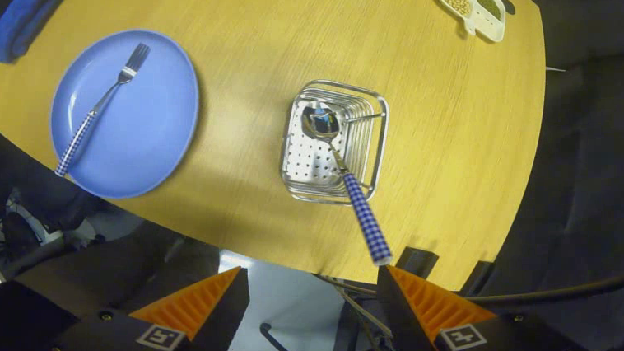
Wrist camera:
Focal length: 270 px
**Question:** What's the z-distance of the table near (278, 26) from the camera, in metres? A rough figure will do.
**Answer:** 0.28 metres, roughly.

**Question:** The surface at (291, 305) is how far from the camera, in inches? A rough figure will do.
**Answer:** Roughly 43 inches.

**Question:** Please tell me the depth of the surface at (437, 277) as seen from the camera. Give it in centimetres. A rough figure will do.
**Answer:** I'd say 37 centimetres.

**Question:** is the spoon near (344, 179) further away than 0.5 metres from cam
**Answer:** nope

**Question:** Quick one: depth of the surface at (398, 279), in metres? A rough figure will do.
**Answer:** The camera is 0.13 metres from the surface at (398, 279).

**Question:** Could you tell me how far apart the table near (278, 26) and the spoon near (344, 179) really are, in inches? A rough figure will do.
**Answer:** Approximately 9 inches.

